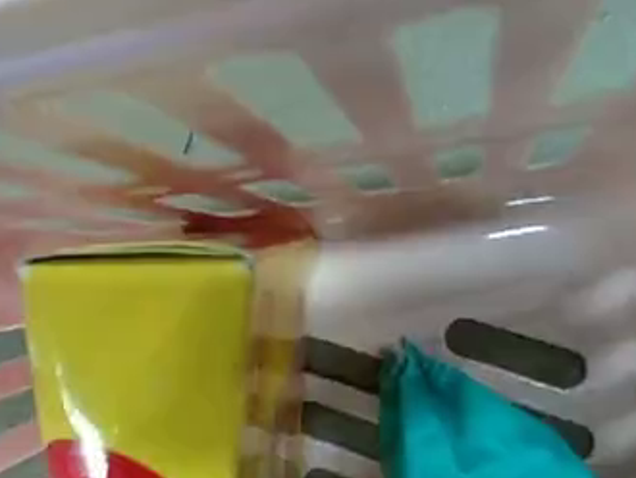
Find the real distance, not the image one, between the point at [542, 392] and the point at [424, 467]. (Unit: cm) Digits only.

5.4

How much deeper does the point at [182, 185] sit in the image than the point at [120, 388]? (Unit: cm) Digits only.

3.5

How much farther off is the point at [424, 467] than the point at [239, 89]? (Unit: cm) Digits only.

7.1

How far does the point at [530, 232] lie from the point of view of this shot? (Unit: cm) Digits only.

18.5

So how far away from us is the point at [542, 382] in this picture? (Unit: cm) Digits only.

18.6

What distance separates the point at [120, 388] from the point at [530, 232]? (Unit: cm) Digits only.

12.1

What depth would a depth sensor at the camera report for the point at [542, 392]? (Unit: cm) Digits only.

18.6

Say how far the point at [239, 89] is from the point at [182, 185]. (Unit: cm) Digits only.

5.6

